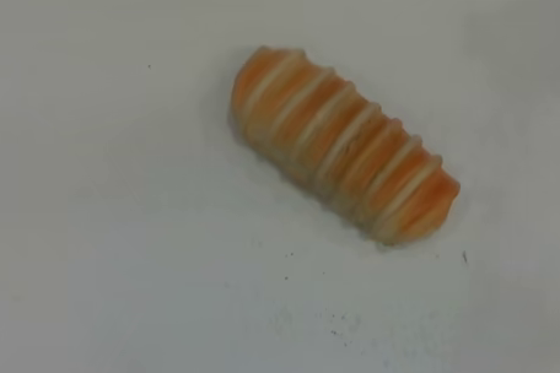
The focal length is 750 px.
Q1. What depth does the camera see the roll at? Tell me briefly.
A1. About 0.412 m.

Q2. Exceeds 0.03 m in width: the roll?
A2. yes

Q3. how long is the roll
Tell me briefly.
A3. close to 0.144 m

